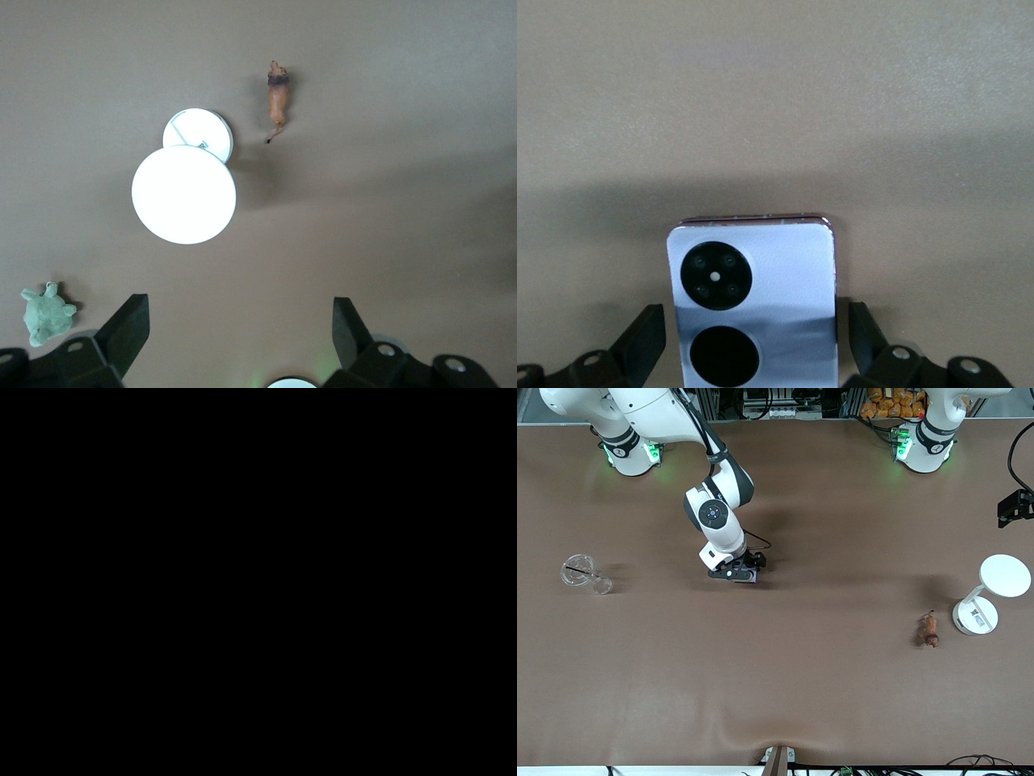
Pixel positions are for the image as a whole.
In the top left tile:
Input: Tell me the horizontal and vertical moves to align the end effector with the lion seen at (278, 96).
a: right by 37 mm; up by 191 mm
b: left by 37 mm; down by 191 mm
c: left by 37 mm; up by 191 mm
d: right by 37 mm; down by 191 mm
Output: a
Input: To get the tool pointing straight at the stand seen at (183, 194), which way do I go and by how much?
a: right by 78 mm; down by 49 mm
b: right by 78 mm; up by 49 mm
c: left by 78 mm; up by 49 mm
d: left by 78 mm; down by 49 mm
Output: c
